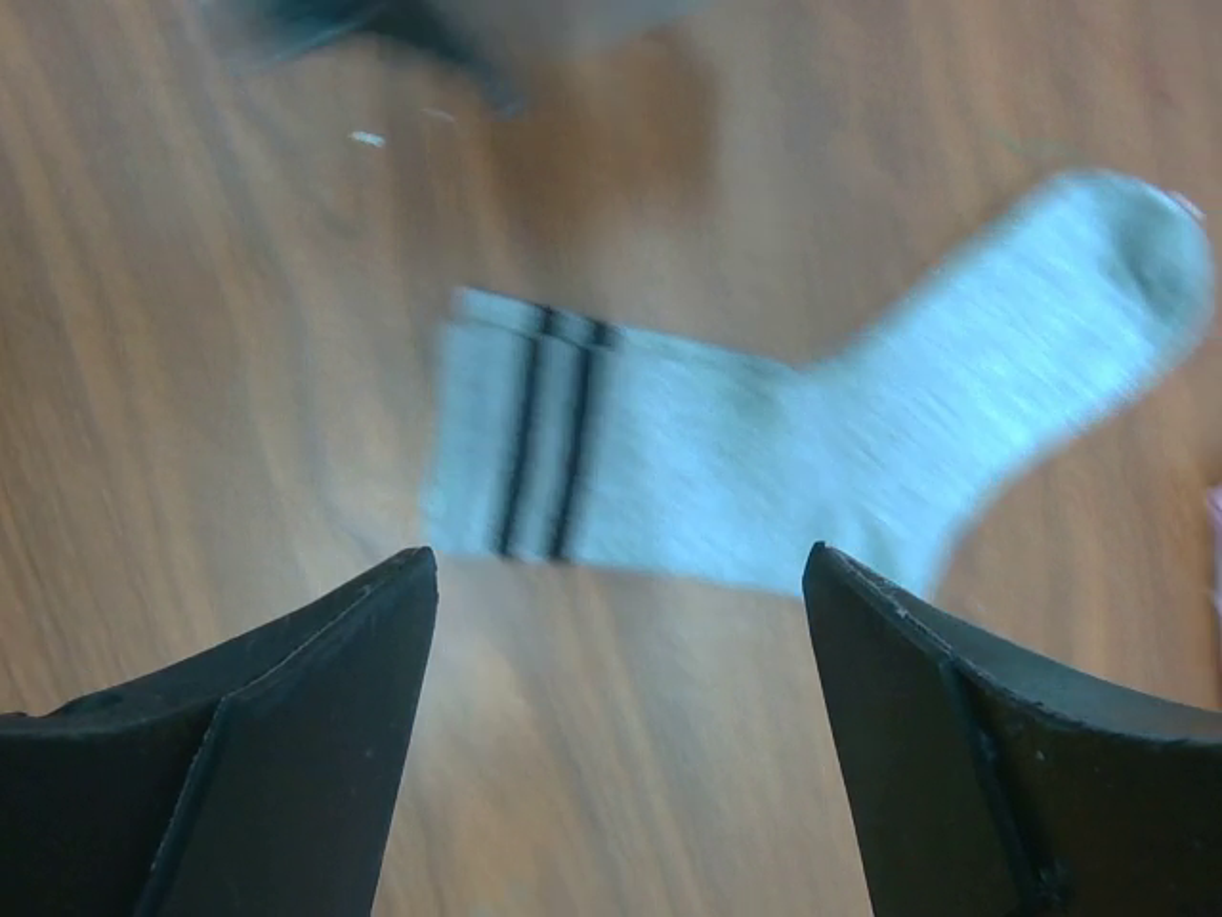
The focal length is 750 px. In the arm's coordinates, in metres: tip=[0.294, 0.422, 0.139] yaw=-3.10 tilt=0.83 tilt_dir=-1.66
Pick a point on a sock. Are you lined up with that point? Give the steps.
Sock: pixel (600, 444)
Where the gripper would land if it went straight down: (577, 502)
Gap right in the image ~ 0.008 m
Gap up in the image ~ 0.021 m
Image right, in the arm's axes = (cos(yaw), sin(yaw)) = (cos(-3.10), sin(-3.10)) = (-0.999, -0.042)
Image up, in the arm's axes = (-sin(yaw), cos(yaw)) = (0.042, -0.999)
Move = gap right * image right + gap up * image up = 0.008 * (-0.999, -0.042) + 0.021 * (0.042, -0.999) = (-0.007, -0.021) m
Goal = tip + move = (0.294, 0.422) + (-0.007, -0.021) = (0.287, 0.401) m
Length of the move = sqrt((-0.007)**2 + (-0.021)**2) = 0.022 m
Lined up (within 0.02 m)? 0.022 >= 0.02, so no
